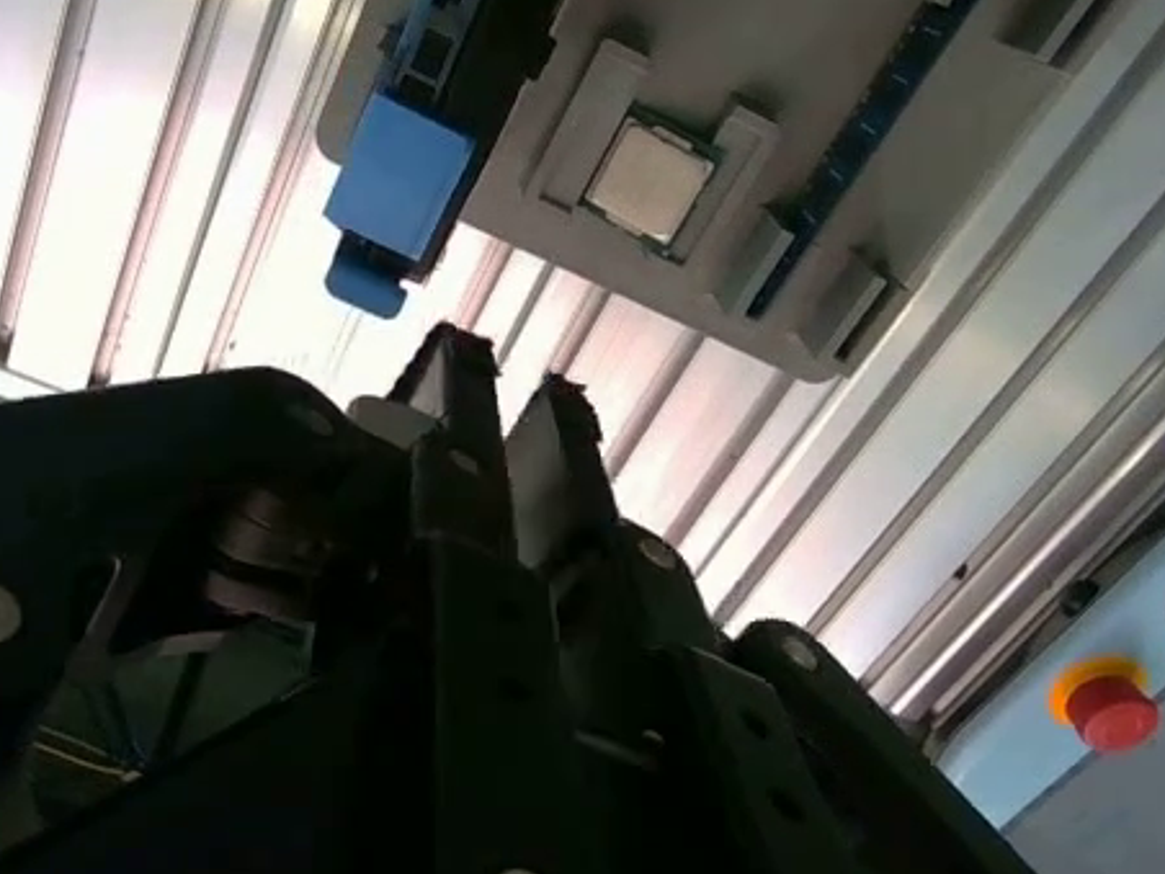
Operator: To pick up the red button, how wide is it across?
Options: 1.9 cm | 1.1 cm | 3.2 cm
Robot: 3.2 cm
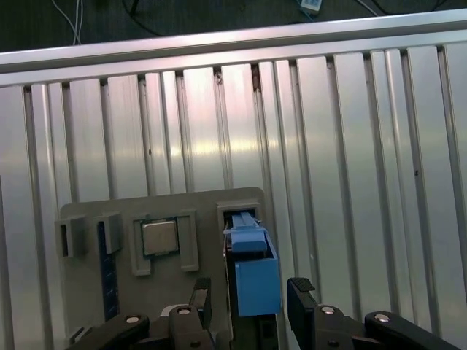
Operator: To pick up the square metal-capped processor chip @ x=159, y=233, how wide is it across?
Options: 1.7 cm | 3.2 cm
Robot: 3.2 cm
